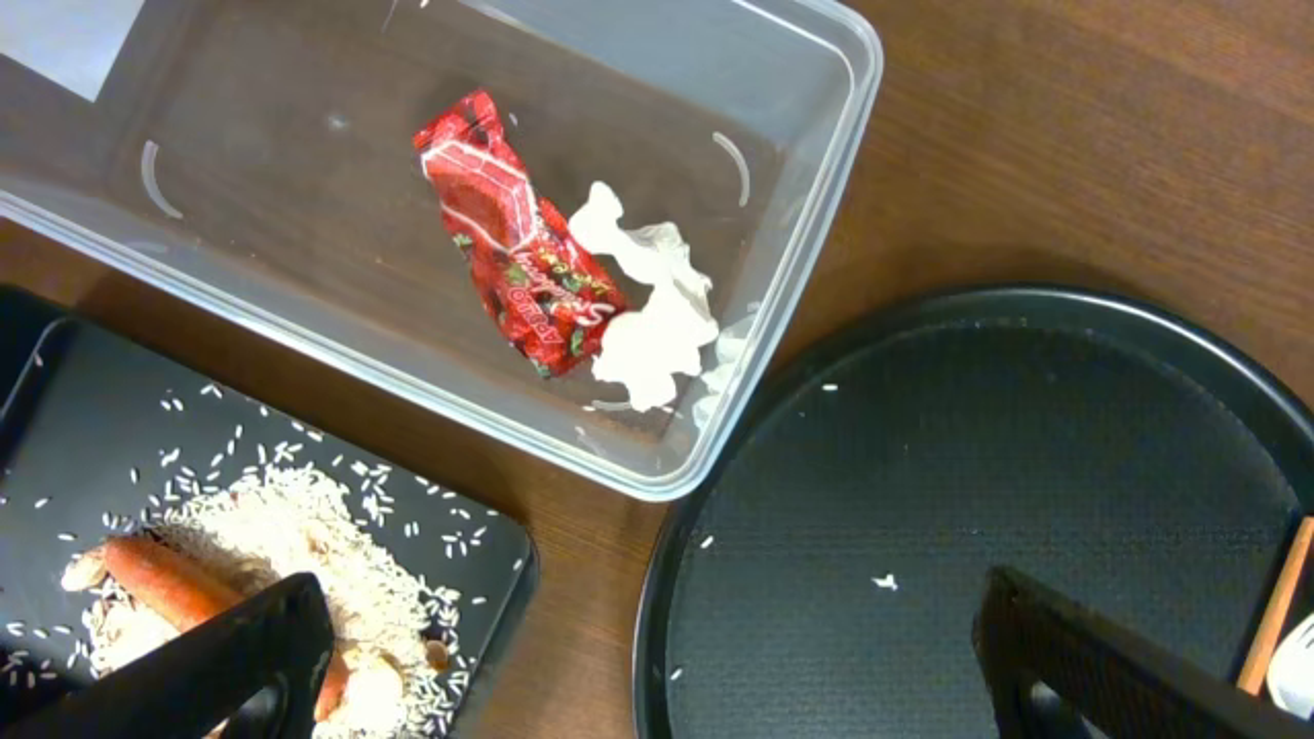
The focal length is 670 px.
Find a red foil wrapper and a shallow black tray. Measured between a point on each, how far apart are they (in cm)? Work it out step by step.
Red foil wrapper: pixel (549, 294), depth ~ 31.2 cm
Shallow black tray: pixel (1023, 428), depth ~ 32.5 cm
Offset in the image plane ~ 23.9 cm
Depth offset = 32.5 - 31.2 = 1.3 cm
Straight-line distance = sqrt(offset in the image plane**2 + depth offset**2) = sqrt(23.9**2 + 1.3**2) = 23.9 cm
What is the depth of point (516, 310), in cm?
30.9
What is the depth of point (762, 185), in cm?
32.7
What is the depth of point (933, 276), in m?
0.331
